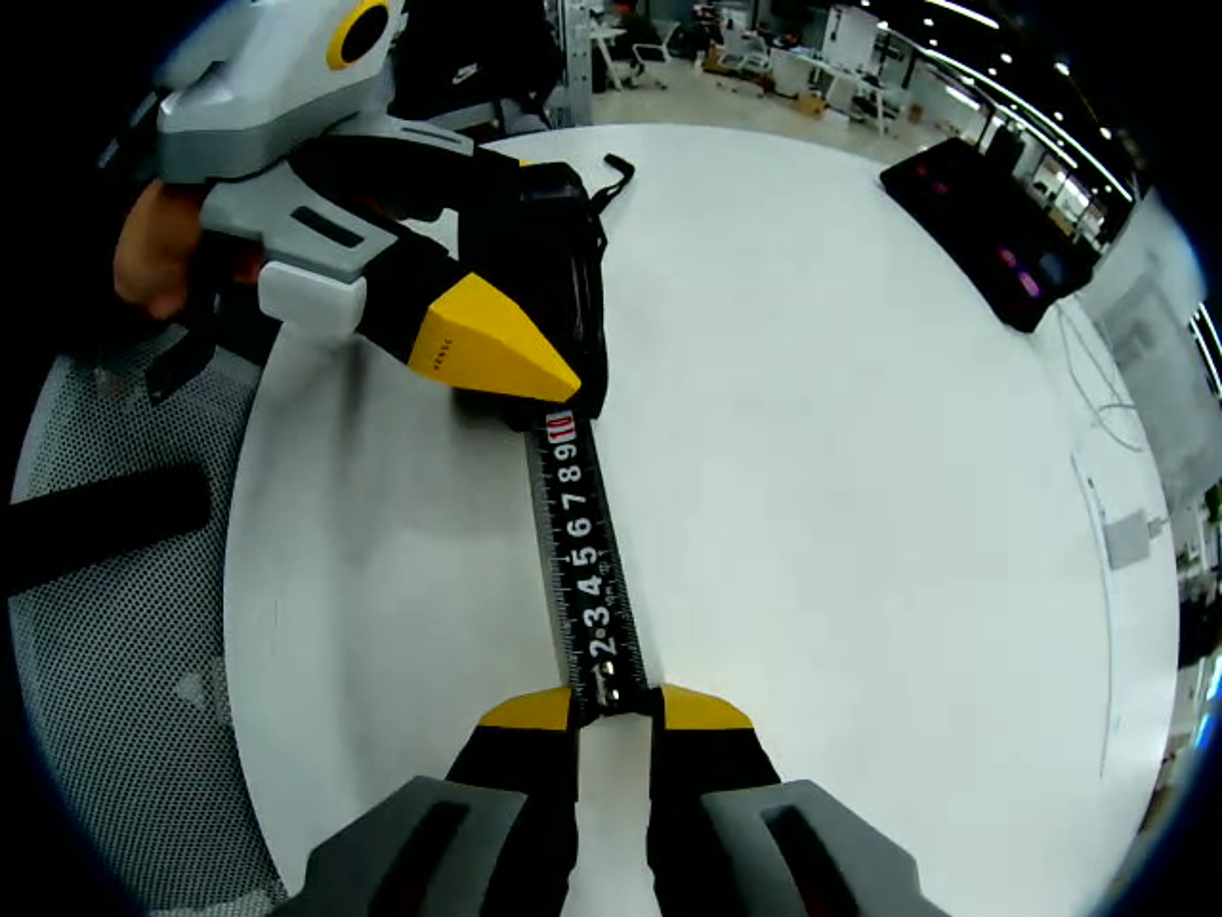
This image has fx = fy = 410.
Exceeds 0.04 m in width: the tape measure near <583, 572>? nope
Quick one: depth of the tape measure near <583, 572>? Give it in m. ~0.118 m
